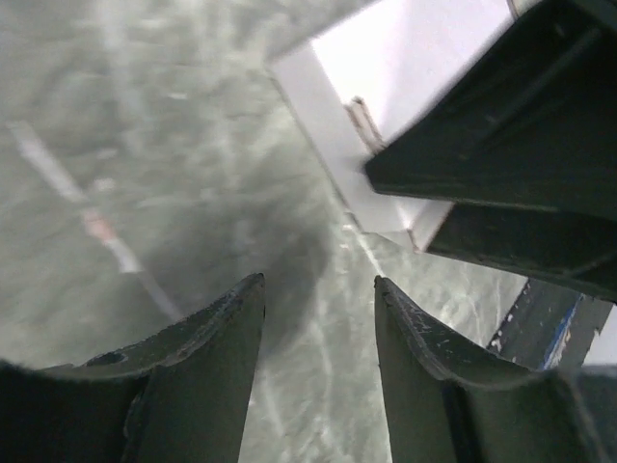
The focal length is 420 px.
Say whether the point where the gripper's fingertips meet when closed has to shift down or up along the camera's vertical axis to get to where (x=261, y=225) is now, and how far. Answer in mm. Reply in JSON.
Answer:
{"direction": "up", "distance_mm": 21}

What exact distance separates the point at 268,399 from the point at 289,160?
0.092 meters

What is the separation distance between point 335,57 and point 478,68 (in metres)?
0.049

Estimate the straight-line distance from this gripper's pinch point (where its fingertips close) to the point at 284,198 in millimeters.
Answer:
36

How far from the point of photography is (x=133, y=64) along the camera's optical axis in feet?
0.424

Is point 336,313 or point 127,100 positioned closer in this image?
point 127,100

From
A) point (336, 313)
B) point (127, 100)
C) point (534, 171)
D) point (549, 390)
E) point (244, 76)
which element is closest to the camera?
point (549, 390)

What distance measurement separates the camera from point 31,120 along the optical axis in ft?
0.377

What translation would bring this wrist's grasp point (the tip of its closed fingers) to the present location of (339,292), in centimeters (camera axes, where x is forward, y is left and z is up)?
(3.0, -1.0, -0.8)

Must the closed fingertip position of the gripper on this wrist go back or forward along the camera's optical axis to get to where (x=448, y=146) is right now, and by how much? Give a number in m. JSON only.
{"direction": "back", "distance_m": 0.019}

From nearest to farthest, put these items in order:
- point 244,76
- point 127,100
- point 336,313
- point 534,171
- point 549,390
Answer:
point 549,390 → point 534,171 → point 127,100 → point 244,76 → point 336,313

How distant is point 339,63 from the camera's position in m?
0.147

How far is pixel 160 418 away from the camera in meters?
0.064

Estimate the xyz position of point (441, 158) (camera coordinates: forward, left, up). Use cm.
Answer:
(13.0, -4.2, 2.3)

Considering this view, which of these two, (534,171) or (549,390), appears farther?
(534,171)

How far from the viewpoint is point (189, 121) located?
0.139 metres

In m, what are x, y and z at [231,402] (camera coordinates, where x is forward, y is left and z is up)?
(0.107, 0.019, -0.044)

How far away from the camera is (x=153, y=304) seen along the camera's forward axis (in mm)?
134

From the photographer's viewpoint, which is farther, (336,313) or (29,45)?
(336,313)

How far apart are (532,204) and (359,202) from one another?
0.248 feet

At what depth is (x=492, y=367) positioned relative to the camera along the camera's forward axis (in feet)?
0.225

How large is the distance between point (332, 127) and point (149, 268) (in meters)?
0.081

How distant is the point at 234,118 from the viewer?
0.149 m

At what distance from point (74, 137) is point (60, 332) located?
0.055m

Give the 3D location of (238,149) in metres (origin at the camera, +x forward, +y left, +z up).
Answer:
(0.150, 0.024, 0.029)

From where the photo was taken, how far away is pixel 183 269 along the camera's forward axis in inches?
5.49

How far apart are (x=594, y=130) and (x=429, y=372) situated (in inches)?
3.30
